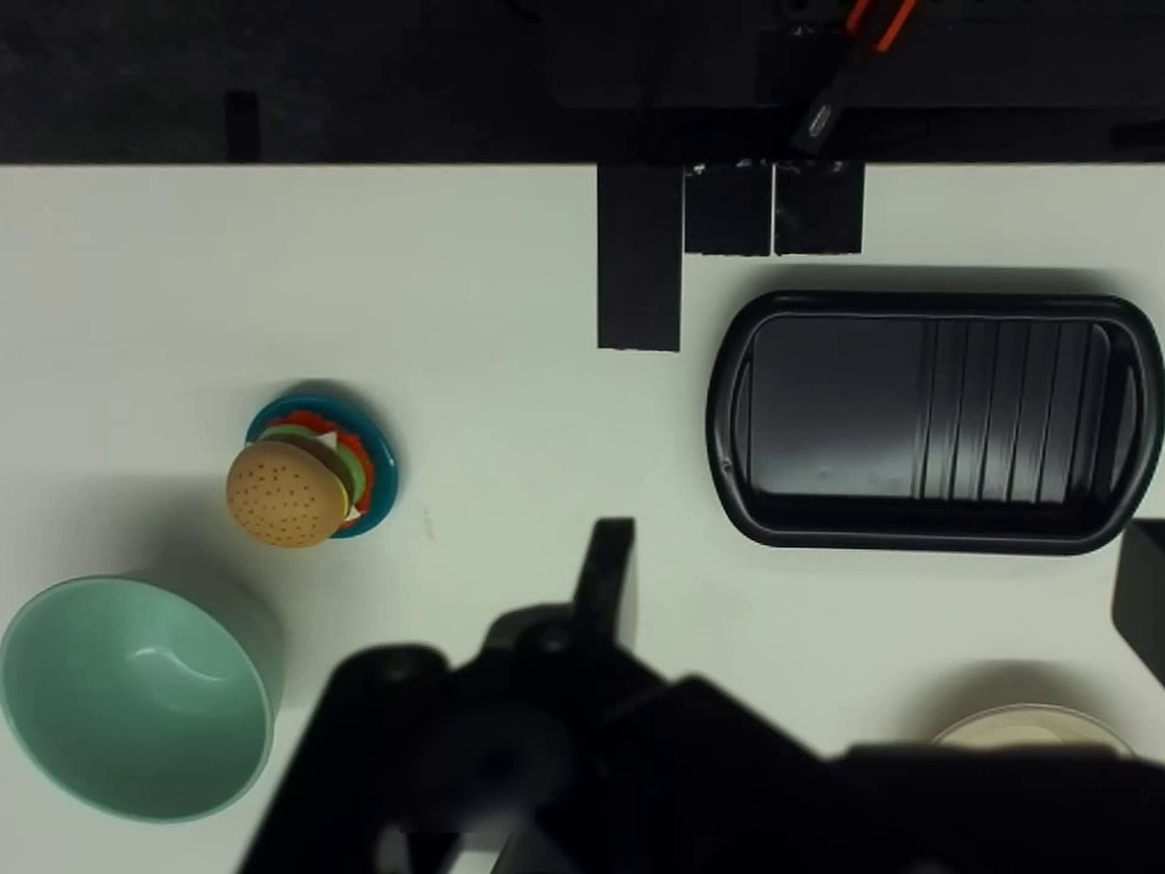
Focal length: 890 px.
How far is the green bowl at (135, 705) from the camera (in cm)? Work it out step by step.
Actual size ~ 14.7 cm
Edge pixels: (121, 817), (151, 583)
Size in pixels = sqrt((151 - 121)**2 + (817 - 583)**2) = 236 px
Depth = focal length * actual size / size in pixels = 890 * 14.7 / 236 = 55.4 cm
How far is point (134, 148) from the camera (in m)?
1.304
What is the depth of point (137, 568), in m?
0.603
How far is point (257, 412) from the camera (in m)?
0.564
